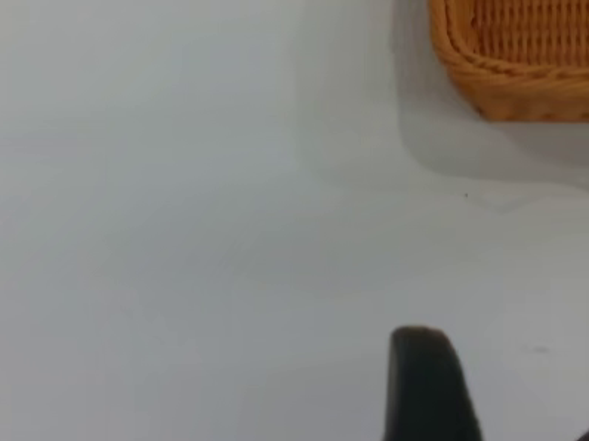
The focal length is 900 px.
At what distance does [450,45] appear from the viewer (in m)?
0.448

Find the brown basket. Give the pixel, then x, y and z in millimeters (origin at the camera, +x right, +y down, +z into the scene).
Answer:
(576,91), at (135, -62, 436)

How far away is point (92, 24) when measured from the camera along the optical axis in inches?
22.94

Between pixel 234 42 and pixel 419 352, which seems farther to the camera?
pixel 234 42

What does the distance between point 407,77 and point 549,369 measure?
0.631ft

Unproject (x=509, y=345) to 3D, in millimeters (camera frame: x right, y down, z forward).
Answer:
(113, 66, 485)

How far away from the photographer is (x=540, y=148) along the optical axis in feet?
1.742

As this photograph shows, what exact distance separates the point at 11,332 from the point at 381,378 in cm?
20.3

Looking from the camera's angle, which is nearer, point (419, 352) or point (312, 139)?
point (419, 352)

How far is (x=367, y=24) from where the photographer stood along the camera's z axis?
1.879 feet

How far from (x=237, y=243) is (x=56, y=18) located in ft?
0.664

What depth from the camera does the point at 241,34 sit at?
0.574 metres

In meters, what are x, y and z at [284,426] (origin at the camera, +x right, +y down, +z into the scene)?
(-0.005, 0.107, 0.474)

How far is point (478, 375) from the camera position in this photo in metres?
0.480

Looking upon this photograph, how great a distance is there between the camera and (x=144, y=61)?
570 mm

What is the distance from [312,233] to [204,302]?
2.86 inches

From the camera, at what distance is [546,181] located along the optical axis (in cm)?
52.3
